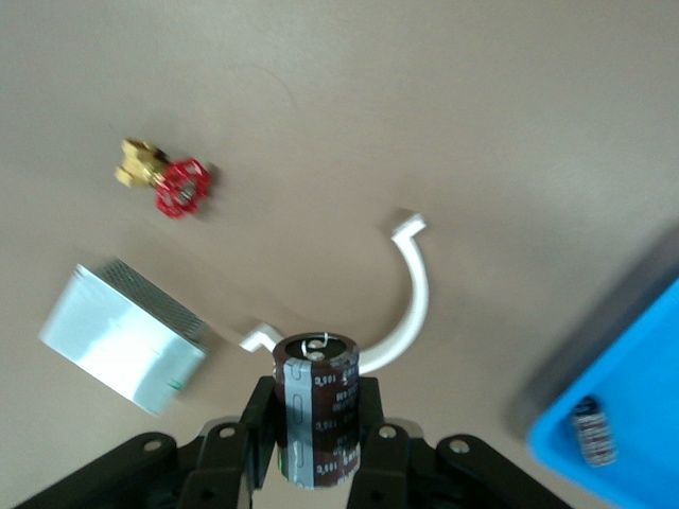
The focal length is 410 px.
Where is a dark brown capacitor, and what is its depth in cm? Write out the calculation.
Pixel: (316, 373)
Endpoints: (315, 333), (317, 488)
Apparent span = √((317 - 315)² + (488 - 333)²) = 155 px
Actual span ≈ 5.0 cm
Distance from the camera = focal length · actual span / apparent span = 410 · 5.0 / 155 = 13.2 cm
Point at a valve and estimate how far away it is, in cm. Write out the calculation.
Pixel: (171, 183)
Endpoints: (117, 166), (207, 196)
Apparent span = √((207 - 117)² + (196 - 166)²) = 95 px
Actual span ≈ 7.6 cm
Distance from the camera = focal length · actual span / apparent span = 410 · 7.6 / 95 = 32.8 cm
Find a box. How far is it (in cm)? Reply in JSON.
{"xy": [122, 353], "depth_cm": 37.9}
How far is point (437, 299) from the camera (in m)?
0.37
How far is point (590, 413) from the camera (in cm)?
36.2
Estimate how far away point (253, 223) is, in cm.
36.6
